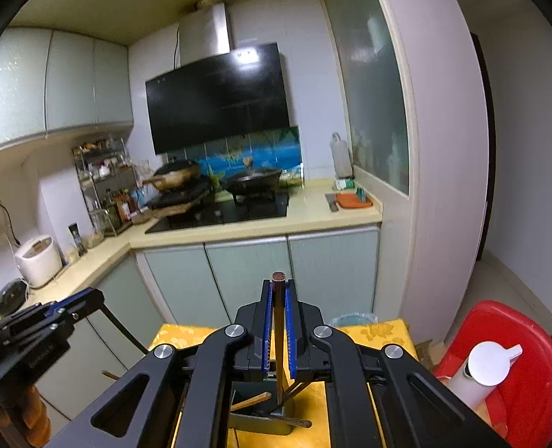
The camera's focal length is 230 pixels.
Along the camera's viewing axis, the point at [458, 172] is 19 inches out.
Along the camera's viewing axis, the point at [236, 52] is 39 inches out.
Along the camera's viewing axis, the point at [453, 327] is 28 inches out.
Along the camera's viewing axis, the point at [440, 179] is 20 inches out.
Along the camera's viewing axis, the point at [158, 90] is 43 inches out.
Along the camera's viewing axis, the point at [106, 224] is 43 inches out.
